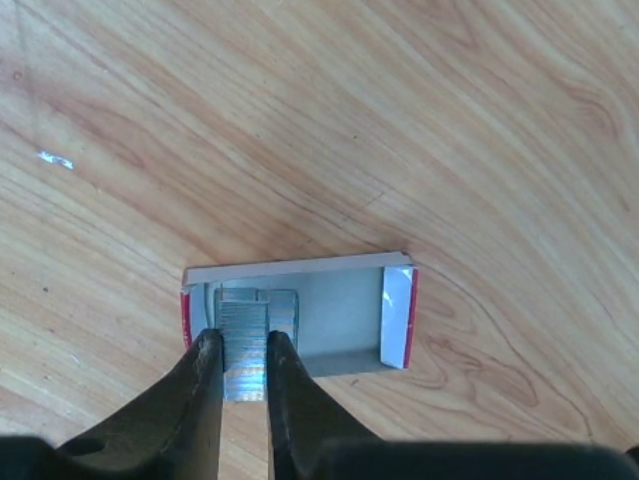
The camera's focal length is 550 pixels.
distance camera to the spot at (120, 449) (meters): 0.07
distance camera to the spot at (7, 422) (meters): 0.18
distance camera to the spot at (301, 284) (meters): 0.16
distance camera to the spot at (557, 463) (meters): 0.03
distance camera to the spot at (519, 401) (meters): 0.20
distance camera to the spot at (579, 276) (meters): 0.18
